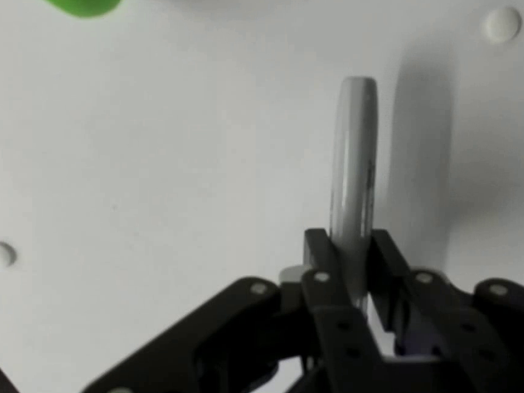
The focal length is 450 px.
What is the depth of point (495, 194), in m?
0.19
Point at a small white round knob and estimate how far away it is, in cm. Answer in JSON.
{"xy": [501, 25], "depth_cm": 16.8}
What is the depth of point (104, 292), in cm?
20.1
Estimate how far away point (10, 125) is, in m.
0.17
